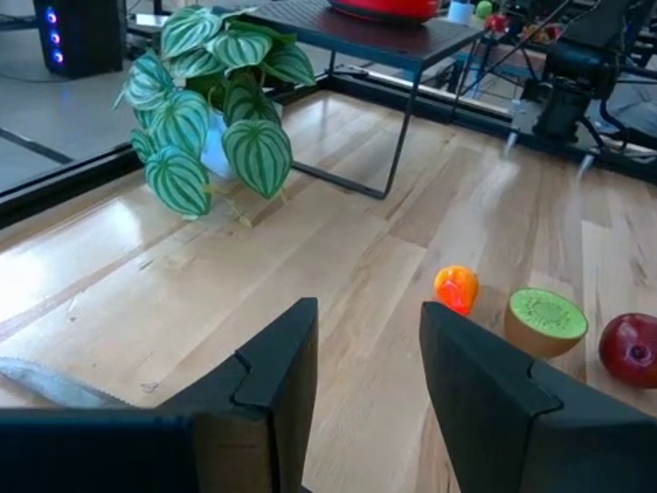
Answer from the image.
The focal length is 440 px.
Camera-to-surface at (633, 281) range? Say it as you would aloud.
forty centimetres
closer to camera: the surface at (513, 371) or the surface at (14, 132)?
the surface at (513, 371)
checking depth order, the surface at (527, 232) or the surface at (470, 259) nearer the camera?
the surface at (470, 259)
Estimate the depth separation of the surface at (10, 88) relative to the surface at (95, 181). Say it as you would aloud.
two hundred forty-two centimetres
